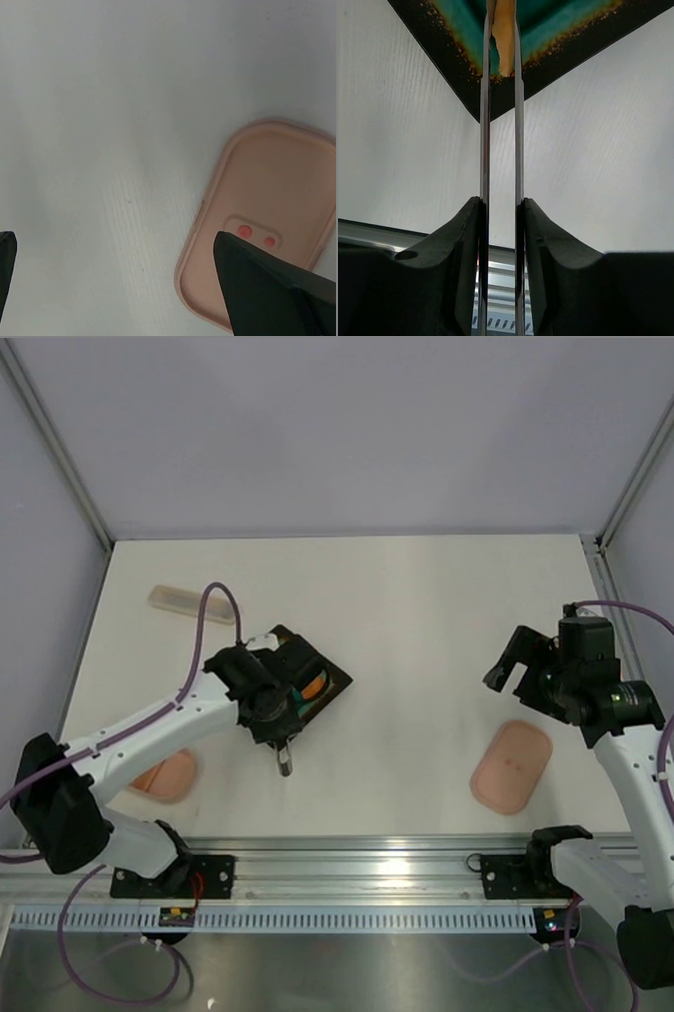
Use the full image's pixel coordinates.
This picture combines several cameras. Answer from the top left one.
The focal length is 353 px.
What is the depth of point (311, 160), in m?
0.272
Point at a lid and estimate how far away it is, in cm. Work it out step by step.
Pixel: (267, 221)
Endpoints: (203, 196), (321, 253)
Span in pixels = sqrt((321 - 203)^2 + (253 - 196)^2) = 131 px
Real span: about 10.4 cm
Distance from the camera = focal length * real span / span in pixels = 353 * 10.4 / 131 = 28.0 cm
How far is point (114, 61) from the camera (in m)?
0.320
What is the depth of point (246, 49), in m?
0.277
